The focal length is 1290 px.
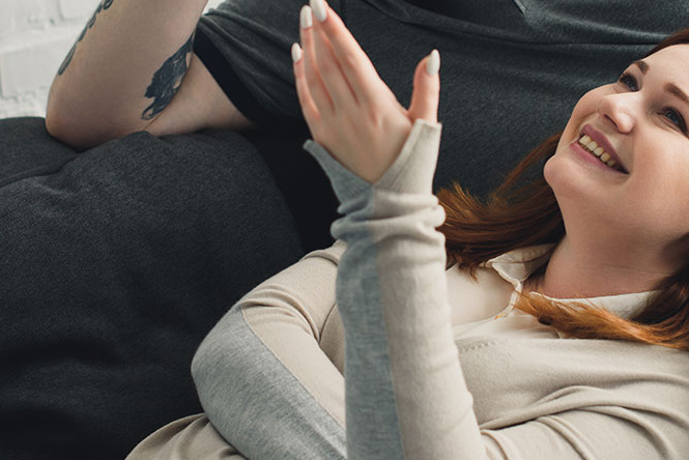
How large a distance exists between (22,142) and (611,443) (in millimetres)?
910

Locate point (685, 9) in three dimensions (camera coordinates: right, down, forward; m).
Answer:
(0.41, -0.26, 1.51)

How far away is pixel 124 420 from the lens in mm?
1454

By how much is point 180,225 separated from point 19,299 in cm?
20

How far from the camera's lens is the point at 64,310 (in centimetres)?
146

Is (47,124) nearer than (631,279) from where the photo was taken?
No

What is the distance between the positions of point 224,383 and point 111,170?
1.26 ft

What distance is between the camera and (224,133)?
5.53 ft

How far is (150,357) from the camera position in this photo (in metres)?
1.50

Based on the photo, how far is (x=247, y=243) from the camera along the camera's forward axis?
5.15 feet

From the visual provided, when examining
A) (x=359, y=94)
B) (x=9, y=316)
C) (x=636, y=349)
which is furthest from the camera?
(x=9, y=316)

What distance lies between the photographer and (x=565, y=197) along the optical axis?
1247 mm

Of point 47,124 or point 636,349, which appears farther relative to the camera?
point 47,124

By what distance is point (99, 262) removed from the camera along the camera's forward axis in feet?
4.86

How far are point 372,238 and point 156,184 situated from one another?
662 mm

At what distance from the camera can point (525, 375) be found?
119 cm

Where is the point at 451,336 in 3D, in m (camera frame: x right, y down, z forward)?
(0.08, 0.08, 0.98)

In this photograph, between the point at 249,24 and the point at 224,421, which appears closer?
the point at 224,421

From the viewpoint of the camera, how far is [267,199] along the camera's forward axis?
1605 millimetres

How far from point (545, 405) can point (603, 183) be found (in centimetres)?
22

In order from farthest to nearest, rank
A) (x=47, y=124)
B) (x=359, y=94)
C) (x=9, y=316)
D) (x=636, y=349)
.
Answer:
(x=47, y=124) → (x=9, y=316) → (x=636, y=349) → (x=359, y=94)

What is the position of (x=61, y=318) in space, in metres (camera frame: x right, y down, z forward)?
(-0.31, 0.10, 1.45)

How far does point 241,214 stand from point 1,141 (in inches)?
13.6
